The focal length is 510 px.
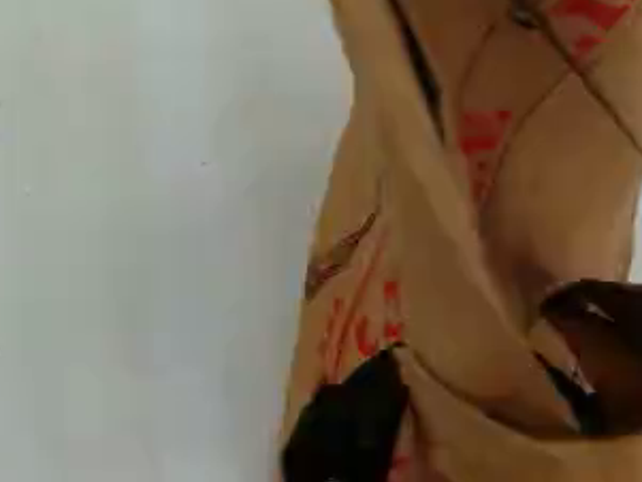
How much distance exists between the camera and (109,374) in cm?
40.2

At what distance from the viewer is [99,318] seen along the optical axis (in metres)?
0.403

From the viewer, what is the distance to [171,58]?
0.392m

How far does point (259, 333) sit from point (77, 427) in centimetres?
14.4

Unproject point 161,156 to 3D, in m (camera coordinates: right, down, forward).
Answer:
(-0.103, -0.055, 0.393)

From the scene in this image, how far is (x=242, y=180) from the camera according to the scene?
15.05 inches

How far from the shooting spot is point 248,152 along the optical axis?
381mm

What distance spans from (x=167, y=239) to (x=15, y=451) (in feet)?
0.613

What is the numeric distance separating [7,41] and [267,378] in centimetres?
28.3

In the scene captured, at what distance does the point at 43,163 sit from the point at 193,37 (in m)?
0.132

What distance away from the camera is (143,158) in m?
0.396

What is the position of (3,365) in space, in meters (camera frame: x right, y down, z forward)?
(-0.213, 0.089, 0.417)

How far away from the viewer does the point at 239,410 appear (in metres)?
0.383

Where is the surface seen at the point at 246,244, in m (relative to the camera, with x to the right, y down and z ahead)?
(-0.048, 0.003, 0.382)

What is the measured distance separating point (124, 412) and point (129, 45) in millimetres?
251

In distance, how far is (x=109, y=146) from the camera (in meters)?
0.400

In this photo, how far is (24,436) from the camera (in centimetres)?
41.5
